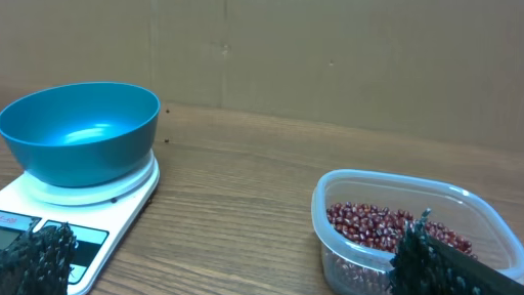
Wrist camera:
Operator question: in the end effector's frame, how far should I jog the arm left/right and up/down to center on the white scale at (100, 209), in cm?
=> 14.1cm to the left; 15.0cm down
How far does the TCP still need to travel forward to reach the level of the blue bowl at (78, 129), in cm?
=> 32.0cm
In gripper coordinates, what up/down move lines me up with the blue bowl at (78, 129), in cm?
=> 11.9cm down
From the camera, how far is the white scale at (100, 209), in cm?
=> 33.8cm
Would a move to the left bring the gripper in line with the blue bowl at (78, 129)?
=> Yes
